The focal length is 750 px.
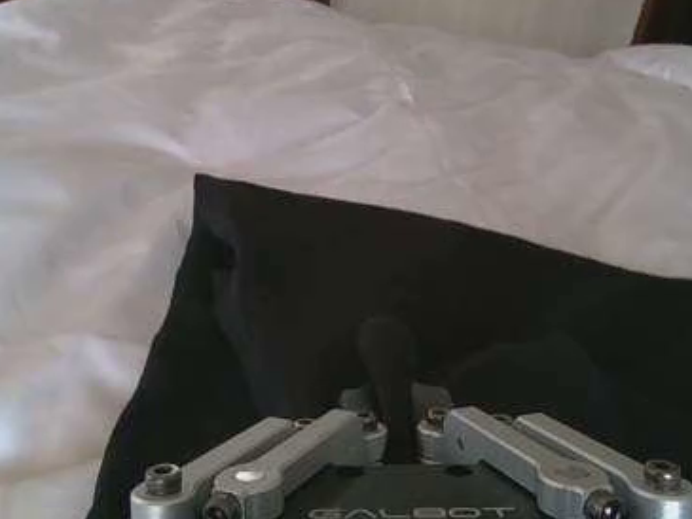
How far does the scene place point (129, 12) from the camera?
1044mm

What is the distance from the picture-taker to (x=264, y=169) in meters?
0.542

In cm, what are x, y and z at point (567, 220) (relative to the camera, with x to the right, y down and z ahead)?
(16.1, -2.9, 54.1)

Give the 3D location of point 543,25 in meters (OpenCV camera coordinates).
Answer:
(0.974, -1.158, 3.635)

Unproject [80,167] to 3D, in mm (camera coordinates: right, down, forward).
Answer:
(-153, -53, 429)

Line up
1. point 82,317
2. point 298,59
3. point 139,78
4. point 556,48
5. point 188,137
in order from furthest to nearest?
point 556,48 > point 298,59 > point 139,78 > point 188,137 > point 82,317

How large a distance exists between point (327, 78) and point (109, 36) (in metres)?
0.265

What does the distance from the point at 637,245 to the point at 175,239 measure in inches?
12.53

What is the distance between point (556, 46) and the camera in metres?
3.677

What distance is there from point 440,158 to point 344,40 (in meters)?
0.522

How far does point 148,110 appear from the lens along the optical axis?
1.918 feet

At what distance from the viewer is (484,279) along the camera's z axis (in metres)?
0.389

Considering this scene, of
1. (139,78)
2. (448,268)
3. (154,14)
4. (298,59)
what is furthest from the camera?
(154,14)

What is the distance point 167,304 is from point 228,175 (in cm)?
21.0

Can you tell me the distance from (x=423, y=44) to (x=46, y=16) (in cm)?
62.6

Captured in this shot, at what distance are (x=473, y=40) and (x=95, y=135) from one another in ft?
3.364

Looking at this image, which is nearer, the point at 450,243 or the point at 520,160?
the point at 450,243

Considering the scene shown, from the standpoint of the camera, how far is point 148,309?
32.8cm

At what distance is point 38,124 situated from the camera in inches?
19.46

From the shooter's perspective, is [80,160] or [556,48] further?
[556,48]

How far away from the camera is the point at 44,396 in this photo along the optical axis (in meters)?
0.268

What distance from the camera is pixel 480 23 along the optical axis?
141.70 inches

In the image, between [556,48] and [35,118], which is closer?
[35,118]
